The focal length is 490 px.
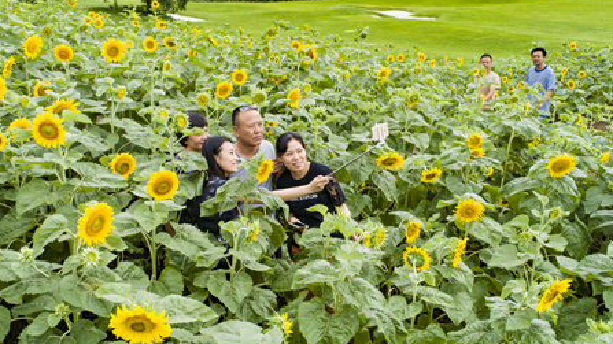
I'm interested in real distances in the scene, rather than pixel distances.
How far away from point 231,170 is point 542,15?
3321 centimetres

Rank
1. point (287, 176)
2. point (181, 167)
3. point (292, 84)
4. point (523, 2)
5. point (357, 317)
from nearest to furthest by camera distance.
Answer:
point (357, 317) < point (181, 167) < point (287, 176) < point (292, 84) < point (523, 2)

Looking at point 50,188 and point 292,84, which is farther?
point 292,84

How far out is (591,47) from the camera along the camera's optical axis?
1181 centimetres

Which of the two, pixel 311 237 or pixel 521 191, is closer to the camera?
pixel 311 237

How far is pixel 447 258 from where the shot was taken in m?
2.89

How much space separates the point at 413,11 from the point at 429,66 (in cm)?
3050

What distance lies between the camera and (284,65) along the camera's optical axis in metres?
5.80

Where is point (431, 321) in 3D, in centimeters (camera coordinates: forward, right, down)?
(283, 72, 86)

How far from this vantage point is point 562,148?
11.1 ft

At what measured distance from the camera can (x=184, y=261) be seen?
2563 millimetres

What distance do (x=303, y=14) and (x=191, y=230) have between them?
2916 cm

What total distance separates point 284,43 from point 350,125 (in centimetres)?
230

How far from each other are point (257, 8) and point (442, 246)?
37.6 m

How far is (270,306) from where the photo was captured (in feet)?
7.70

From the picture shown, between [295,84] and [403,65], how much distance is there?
8.07 ft

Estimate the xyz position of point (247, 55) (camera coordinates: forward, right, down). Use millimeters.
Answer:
(5828, -715, -1406)

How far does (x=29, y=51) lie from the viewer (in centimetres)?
357

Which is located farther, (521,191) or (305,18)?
(305,18)

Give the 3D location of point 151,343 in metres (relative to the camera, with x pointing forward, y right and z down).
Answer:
(1.62, -0.52, 0.57)

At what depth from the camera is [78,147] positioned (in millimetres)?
3313

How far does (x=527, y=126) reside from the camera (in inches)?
151

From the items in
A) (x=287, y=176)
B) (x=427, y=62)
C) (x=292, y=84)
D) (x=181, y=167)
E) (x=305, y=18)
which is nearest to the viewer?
(x=181, y=167)
